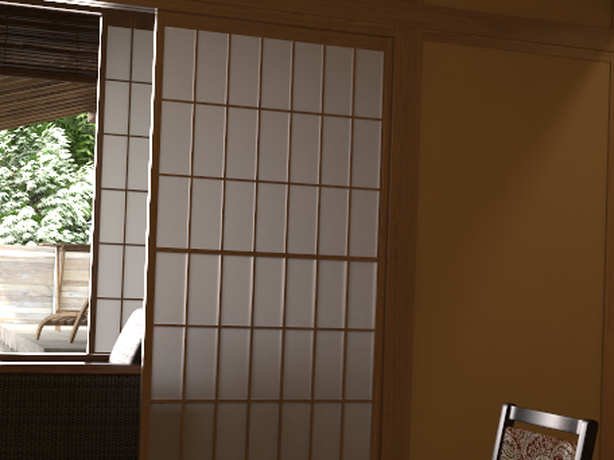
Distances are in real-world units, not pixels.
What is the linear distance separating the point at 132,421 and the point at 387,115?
5.44ft

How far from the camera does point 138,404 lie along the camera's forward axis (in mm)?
4990

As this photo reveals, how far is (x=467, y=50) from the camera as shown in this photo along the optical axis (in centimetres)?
513

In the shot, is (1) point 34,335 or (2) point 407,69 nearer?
(2) point 407,69

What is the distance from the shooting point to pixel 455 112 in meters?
5.10

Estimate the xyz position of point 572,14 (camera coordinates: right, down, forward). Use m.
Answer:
(1.19, -0.96, 5.29)

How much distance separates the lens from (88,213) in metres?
18.1

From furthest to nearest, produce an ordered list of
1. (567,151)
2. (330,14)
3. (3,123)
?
(3,123) → (567,151) → (330,14)

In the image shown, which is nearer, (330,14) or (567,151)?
(330,14)

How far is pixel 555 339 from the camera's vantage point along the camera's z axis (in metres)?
5.19

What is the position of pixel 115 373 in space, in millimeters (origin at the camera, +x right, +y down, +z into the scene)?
(-787, 591, 4965)

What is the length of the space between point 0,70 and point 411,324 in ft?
8.73

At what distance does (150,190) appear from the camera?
471cm

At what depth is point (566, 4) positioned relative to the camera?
17.3 feet

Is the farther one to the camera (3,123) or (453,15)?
(3,123)

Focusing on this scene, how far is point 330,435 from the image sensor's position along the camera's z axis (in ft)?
27.2

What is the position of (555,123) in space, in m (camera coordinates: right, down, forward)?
(1.10, -0.47, 5.24)

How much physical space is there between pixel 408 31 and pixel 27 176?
11992 mm

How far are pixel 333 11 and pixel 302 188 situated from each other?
370cm

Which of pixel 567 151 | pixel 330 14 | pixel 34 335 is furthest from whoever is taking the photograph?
pixel 34 335

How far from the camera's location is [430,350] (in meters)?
5.01

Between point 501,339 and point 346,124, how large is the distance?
402 centimetres

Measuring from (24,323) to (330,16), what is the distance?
7.96 meters
